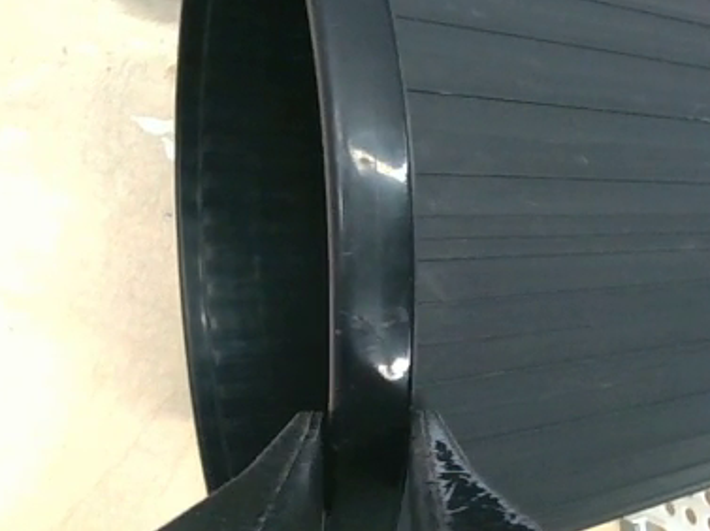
From the camera, pixel (247, 290) is more distant than pixel (439, 403) by 0.127 m.
From the viewpoint, pixel (548, 450) is farther than pixel (409, 74) by approximately 0.023 m.
Pixel (577, 313) appears at a camera distance of 0.158 m.
The camera is separated from pixel (596, 117) by 0.157 m.
In camera coordinates, pixel (445, 219) has a depth of 0.141 m.
The real-world distance between pixel (409, 74) and pixel (548, 450) is approximately 0.089 m.
The segment joining pixel (247, 290) and pixel (439, 403) has a length of 0.140 m.
